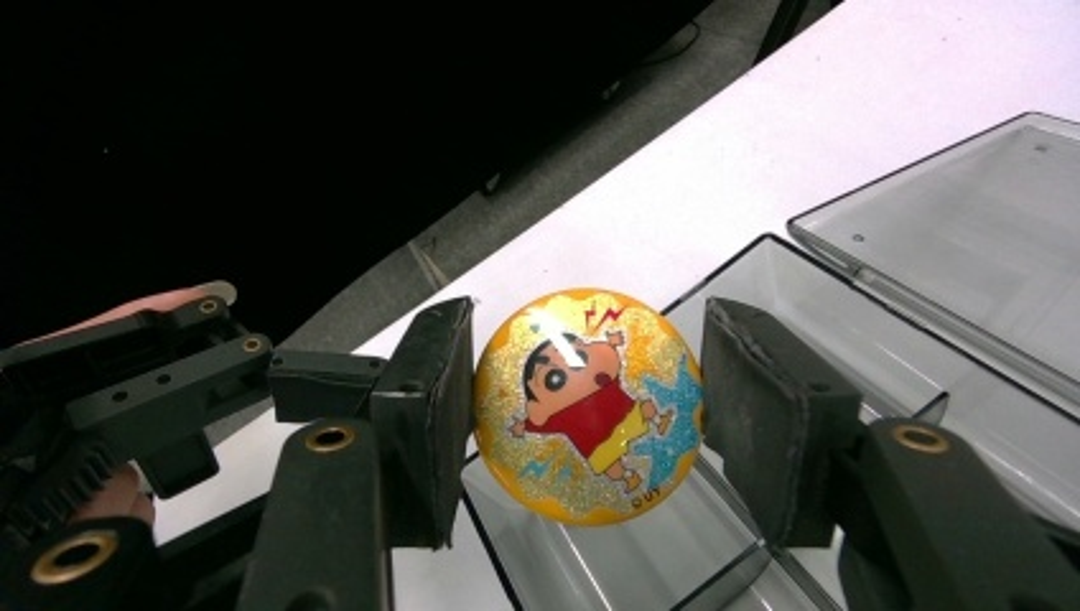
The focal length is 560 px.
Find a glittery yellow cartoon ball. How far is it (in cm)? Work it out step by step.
Location: (587, 393)
Endpoints: (588, 288), (588, 523)
Size in pixels = 523 - 288 = 235 px
Actual size ≈ 3.8 cm
Depth = focal length · actual size / size in pixels = 560 · 3.8 / 235 = 9.1 cm
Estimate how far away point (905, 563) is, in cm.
5.2
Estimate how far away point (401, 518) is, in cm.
6.7
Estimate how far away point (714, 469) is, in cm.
16.6
